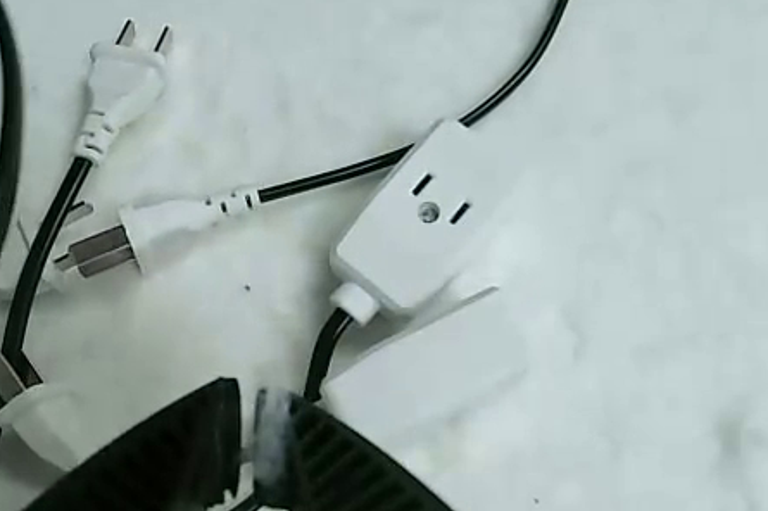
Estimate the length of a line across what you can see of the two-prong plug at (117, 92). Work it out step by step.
Real span ≈ 2.0 cm
Edges: (89, 88), (157, 99)
Span in pixels = √((157 - 89)² + (99 - 88)²) = 69 px
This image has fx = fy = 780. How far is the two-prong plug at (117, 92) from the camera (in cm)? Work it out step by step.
Distance from the camera = focal length · real span / span in pixels = 780 · 2.0 / 69 = 22.6 cm
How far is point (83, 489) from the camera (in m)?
0.106
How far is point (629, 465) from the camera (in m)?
0.195
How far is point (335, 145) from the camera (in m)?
0.232
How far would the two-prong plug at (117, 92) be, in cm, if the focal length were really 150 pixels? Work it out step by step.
Distance from the camera = focal length · real span / span in pixels = 150 · 2.0 / 69 = 4.3 cm
